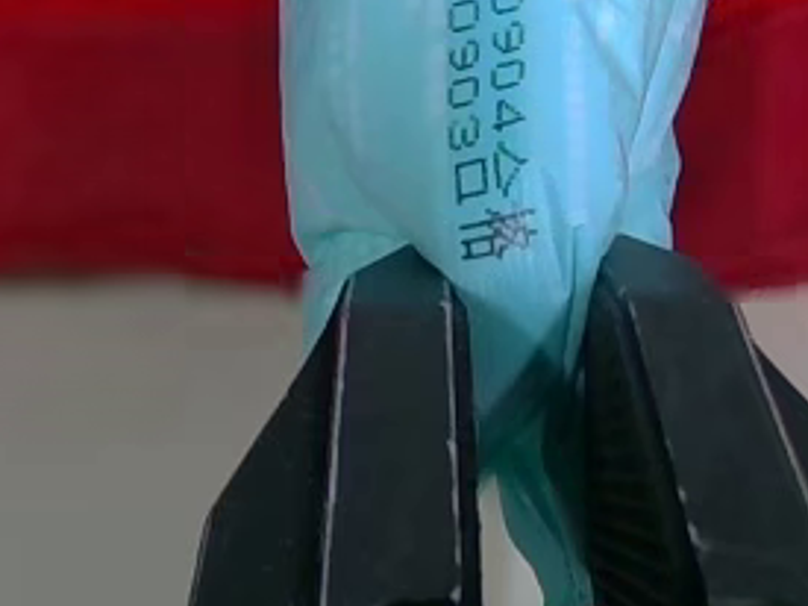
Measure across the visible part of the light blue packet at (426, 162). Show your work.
Real size ≈ 3.3 cm
Opposite edges: (284, 141), (673, 200)
Size in the image = √((673 - 284)² + (200 - 141)²) = 393 px
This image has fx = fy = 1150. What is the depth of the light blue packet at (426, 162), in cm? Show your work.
Distance from the camera = focal length × real size / size in the image = 1150 × 3.3 / 393 = 9.7 cm
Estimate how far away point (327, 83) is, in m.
0.095
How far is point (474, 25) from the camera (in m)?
0.089
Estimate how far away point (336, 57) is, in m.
0.094
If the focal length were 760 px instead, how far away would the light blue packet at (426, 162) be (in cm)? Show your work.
Distance from the camera = focal length × real size / size in the image = 760 × 3.3 / 393 = 6.4 cm
